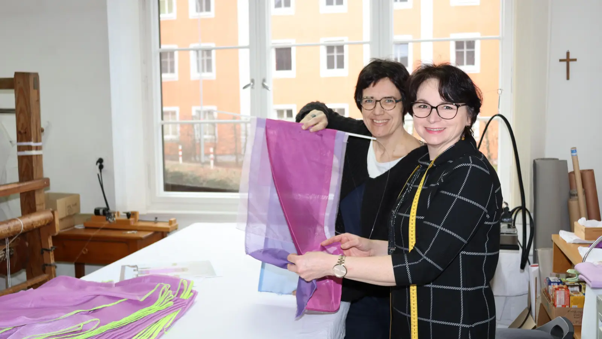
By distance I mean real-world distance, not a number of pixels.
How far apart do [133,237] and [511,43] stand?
2639 mm

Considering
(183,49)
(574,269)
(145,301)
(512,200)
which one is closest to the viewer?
(145,301)

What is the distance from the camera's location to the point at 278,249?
1.57m

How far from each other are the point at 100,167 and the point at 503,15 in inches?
112

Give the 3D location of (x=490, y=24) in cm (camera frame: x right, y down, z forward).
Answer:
(121, -93, 324)

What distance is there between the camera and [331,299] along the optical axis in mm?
1584

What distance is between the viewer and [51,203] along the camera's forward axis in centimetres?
331

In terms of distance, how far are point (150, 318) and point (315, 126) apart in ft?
2.62

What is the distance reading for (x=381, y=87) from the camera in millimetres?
1747

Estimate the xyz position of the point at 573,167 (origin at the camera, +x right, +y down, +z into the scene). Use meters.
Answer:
(1.44, -0.01, 2.69)

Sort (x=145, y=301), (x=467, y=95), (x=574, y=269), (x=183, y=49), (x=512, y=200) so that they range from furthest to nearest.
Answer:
(x=183, y=49) → (x=512, y=200) → (x=574, y=269) → (x=145, y=301) → (x=467, y=95)

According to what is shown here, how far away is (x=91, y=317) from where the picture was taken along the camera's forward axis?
4.65 ft

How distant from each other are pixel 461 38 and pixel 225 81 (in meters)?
1.61

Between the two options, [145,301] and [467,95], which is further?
[145,301]

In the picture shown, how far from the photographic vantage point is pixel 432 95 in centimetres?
126

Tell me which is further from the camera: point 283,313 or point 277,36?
point 277,36

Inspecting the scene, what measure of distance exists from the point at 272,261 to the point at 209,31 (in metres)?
2.46

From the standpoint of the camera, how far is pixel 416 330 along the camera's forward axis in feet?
4.15

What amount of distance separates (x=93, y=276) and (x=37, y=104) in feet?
3.59

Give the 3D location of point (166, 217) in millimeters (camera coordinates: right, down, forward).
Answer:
(-942, 337, 3564)

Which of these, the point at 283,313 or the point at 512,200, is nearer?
the point at 283,313

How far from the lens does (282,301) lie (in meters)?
1.71

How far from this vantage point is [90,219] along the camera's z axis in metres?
3.38
